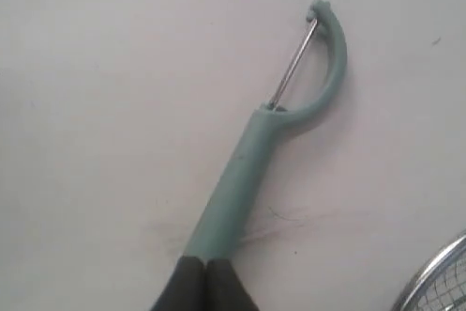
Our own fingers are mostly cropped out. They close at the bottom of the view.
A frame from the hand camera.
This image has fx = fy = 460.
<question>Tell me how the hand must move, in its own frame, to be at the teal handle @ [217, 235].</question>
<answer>Right 6 millimeters, down 35 millimeters, forward 100 millimeters.</answer>
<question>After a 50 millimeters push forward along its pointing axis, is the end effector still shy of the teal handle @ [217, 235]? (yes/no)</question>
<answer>Yes.</answer>
